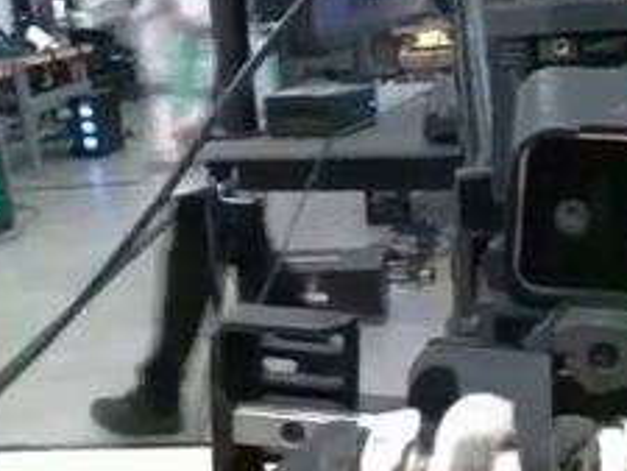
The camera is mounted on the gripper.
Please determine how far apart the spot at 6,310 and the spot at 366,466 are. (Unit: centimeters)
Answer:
Approximately 381.7 cm
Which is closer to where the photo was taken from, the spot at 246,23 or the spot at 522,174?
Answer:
The spot at 522,174
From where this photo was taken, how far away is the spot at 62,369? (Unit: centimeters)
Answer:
Approximately 301.8 cm
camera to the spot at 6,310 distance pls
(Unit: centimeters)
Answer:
Approximately 369.0 cm
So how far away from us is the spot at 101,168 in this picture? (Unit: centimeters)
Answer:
Approximately 571.6 cm
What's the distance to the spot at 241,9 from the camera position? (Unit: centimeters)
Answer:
Approximately 116.8 cm
